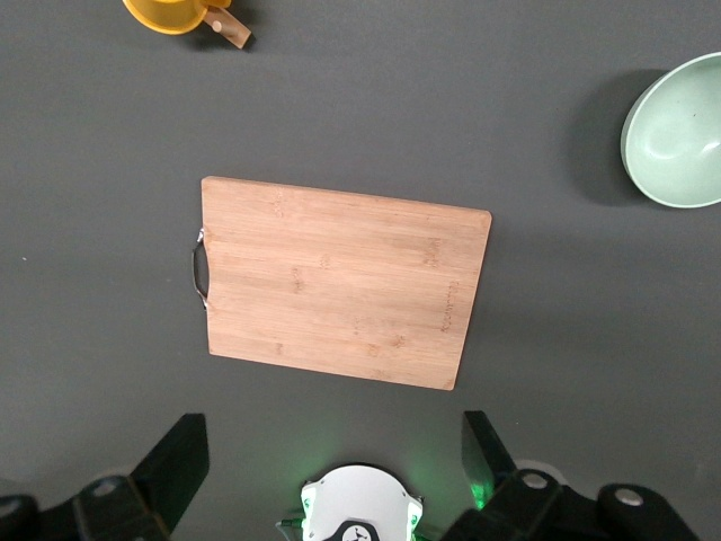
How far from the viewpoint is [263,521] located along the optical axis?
716 mm

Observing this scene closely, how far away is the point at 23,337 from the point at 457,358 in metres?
0.62

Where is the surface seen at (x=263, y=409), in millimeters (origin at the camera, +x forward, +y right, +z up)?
(628, -145, -194)

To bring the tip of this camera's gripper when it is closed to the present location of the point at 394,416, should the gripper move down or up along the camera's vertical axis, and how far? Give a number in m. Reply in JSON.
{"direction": "down", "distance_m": 0.135}

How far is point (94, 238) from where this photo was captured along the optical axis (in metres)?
0.55

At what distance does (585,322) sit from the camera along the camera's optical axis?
0.53 meters

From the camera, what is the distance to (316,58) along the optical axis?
450 millimetres

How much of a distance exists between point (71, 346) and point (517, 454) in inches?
25.74

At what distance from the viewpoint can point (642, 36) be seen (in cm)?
41.3

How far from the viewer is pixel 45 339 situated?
0.62 m

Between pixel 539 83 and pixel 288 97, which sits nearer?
pixel 539 83

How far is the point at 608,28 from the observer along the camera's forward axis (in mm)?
414

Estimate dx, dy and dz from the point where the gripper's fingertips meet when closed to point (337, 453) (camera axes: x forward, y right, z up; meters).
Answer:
(0.480, -0.029, -0.202)

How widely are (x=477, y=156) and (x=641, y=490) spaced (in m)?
0.42

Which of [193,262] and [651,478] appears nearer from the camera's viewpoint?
[193,262]

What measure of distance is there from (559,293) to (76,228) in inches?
23.81

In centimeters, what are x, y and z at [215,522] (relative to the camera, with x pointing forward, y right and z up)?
(73.0, -25.0, -41.7)

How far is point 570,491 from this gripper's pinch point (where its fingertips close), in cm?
8.4

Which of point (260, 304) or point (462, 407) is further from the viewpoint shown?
point (462, 407)

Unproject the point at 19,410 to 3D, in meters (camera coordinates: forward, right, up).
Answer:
(0.680, -0.541, -0.213)

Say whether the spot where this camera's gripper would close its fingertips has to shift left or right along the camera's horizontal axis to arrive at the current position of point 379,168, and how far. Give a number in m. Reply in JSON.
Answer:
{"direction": "right", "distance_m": 0.027}

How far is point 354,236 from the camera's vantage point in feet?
1.65

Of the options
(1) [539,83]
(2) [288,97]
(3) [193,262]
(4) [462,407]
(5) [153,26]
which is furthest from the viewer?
(4) [462,407]

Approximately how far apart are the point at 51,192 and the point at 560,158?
0.60m

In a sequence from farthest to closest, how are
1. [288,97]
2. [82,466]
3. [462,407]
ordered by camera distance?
[82,466] > [462,407] > [288,97]

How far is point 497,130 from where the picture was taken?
45.7 cm

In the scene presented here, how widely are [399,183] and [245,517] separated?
0.60 meters
